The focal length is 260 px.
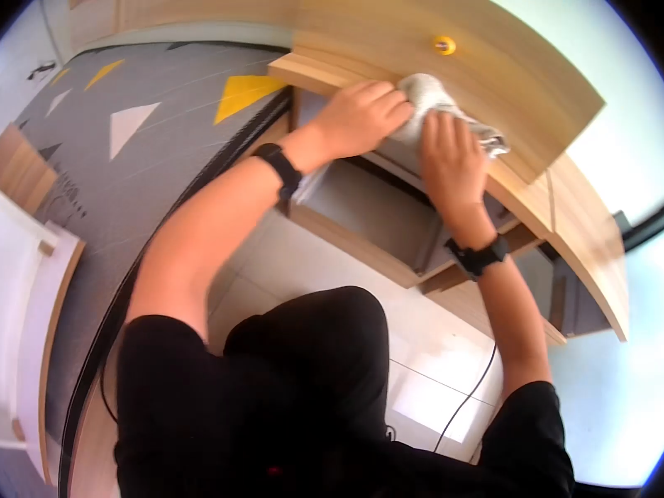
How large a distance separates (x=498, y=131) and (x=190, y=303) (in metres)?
0.373

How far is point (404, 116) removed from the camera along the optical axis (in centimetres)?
24.4

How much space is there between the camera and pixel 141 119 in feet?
0.998

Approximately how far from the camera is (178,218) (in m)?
0.200

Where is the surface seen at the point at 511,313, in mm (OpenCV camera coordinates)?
(208, 69, 233)

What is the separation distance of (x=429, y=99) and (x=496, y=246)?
182mm

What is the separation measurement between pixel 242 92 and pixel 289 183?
0.225 m

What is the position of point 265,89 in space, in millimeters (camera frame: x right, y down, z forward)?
(-101, -257, 340)

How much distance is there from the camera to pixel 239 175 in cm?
22.9

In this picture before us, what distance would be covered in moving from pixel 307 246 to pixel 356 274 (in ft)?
0.491

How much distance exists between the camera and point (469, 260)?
27.9 cm

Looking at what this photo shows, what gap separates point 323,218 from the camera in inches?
26.30

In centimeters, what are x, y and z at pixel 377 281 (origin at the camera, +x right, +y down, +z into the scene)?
(12.7, 9.1, 70.6)

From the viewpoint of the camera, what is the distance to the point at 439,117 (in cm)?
24.0

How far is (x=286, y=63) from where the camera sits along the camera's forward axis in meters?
0.281

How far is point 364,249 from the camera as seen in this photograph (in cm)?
66.6

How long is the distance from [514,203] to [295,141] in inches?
10.96
